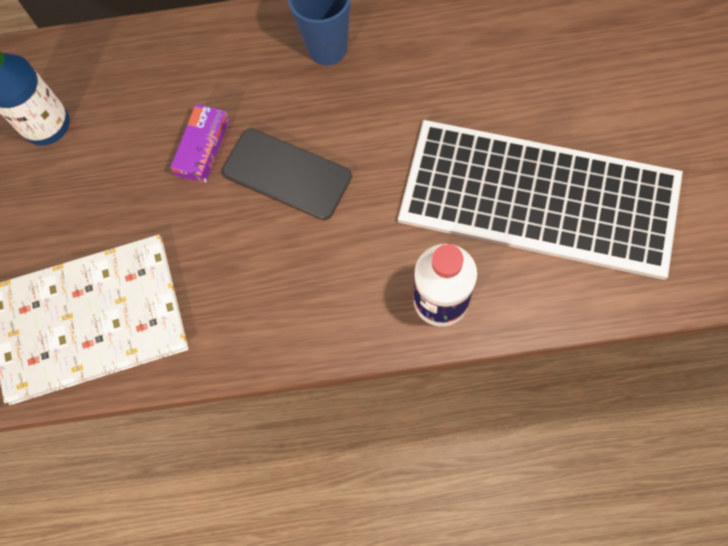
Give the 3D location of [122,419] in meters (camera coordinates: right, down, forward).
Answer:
(-0.490, 0.298, 1.581)

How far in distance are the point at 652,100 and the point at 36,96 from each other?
71.4 centimetres

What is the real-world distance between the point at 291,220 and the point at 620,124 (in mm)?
404

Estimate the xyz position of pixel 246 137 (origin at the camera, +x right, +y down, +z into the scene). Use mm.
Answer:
(-141, -161, 929)

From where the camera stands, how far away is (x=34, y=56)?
99.0cm

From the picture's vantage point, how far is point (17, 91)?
85.0 cm

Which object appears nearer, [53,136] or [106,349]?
[106,349]

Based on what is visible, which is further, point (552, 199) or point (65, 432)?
point (65, 432)

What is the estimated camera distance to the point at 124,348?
851 mm

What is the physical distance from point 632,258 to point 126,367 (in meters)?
0.566

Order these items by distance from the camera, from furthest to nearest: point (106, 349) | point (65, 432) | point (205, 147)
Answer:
point (65, 432), point (205, 147), point (106, 349)

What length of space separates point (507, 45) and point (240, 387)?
20.59 inches

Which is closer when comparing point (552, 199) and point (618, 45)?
point (552, 199)

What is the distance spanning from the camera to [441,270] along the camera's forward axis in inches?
28.81

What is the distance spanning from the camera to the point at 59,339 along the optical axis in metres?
0.857

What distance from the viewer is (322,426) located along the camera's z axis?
155.8 centimetres

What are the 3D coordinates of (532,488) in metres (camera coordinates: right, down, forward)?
(0.325, 0.415, 1.501)

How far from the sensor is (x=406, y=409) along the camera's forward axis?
5.120ft

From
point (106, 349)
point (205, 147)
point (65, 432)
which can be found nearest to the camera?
point (106, 349)

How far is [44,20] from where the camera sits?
1.280 metres

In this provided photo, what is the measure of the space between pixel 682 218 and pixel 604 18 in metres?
0.276

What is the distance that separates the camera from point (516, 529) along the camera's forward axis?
4.853 ft

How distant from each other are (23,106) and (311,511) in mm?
952
